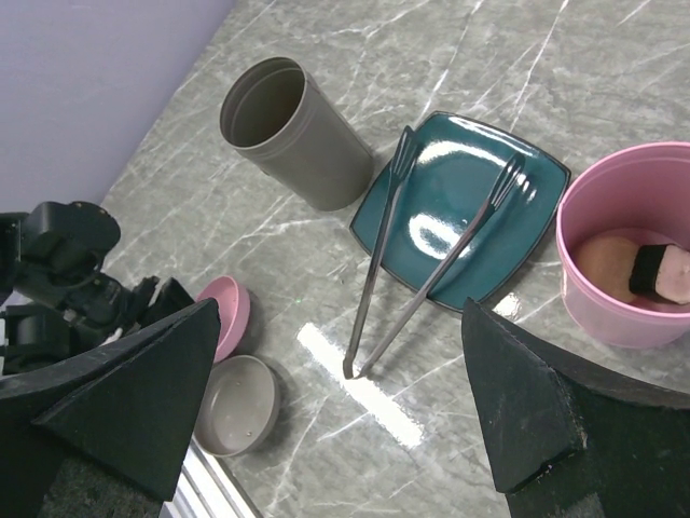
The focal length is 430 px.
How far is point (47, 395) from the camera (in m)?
0.07
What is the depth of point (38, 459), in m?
0.07
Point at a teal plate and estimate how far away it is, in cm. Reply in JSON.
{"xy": [466, 151], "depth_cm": 45.0}
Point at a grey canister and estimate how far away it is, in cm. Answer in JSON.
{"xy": [319, 142], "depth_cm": 42.2}
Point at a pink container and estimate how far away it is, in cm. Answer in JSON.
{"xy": [633, 194], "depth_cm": 29.8}
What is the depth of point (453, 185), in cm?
44.9
